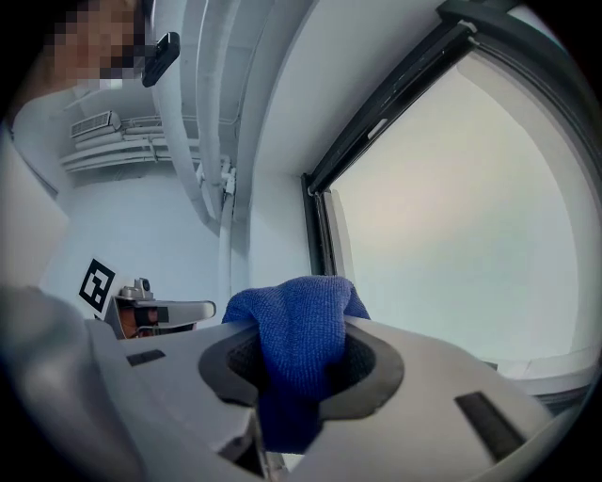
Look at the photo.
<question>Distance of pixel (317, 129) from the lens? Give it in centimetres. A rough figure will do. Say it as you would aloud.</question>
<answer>Forty-eight centimetres</answer>
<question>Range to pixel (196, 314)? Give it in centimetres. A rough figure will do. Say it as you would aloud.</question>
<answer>Fourteen centimetres</answer>
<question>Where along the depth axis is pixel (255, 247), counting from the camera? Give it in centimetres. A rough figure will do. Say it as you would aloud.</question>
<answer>Fifty-five centimetres</answer>
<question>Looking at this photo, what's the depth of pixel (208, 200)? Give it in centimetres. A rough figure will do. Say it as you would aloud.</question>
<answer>One hundred thirty-three centimetres</answer>
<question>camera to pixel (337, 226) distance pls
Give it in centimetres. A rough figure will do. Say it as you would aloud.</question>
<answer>Sixty-four centimetres</answer>
